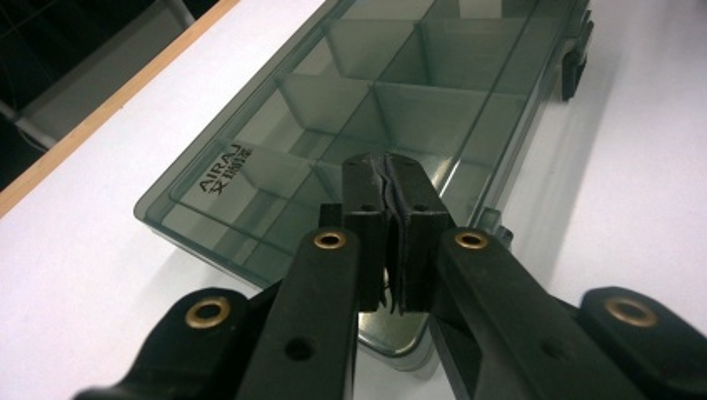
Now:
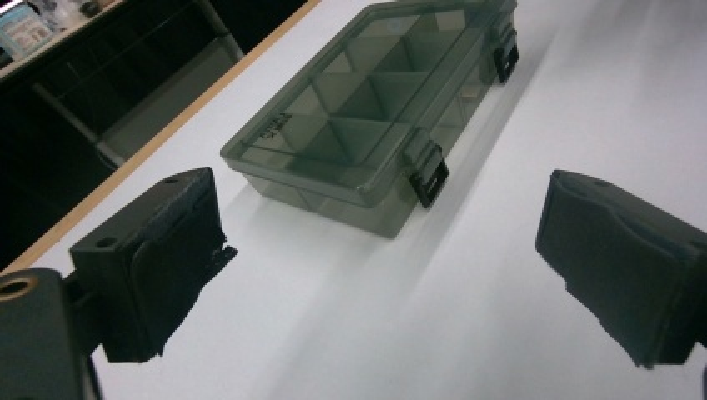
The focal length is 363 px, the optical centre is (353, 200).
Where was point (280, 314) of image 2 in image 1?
out of view
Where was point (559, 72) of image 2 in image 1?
[652, 89]
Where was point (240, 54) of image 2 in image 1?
[190, 19]
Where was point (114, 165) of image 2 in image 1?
[41, 146]
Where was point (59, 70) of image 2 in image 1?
out of view
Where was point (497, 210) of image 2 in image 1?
hidden
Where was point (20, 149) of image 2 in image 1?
out of view
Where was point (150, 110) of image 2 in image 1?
[84, 81]
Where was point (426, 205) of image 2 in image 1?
hidden
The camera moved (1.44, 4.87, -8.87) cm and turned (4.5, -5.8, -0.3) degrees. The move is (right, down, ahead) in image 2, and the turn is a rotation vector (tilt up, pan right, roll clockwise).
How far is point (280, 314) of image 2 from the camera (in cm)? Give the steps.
In image 1: out of view, so can't triangulate
Depth by eye ≈ 19.8 cm
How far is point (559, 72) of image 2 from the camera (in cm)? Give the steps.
In image 1: (652, 89)
Lens distortion: small
With the camera's turn undone = (652, 89) rotated by (-4.5, 5.8, 0.3) degrees = (712, 112)
Parallax in x = 712 - 559 = 153 px
Pixels from centre = 712 - 353 = 359 px
Depth = (focal length × move right - pixels from centre × move ahead) / parallax = (363 × 1.44 - 359 × (-8.87)) / 153 = (522.72 - (-3184.33)) / 153 = 3707.05 / 153 = 24.2 cm
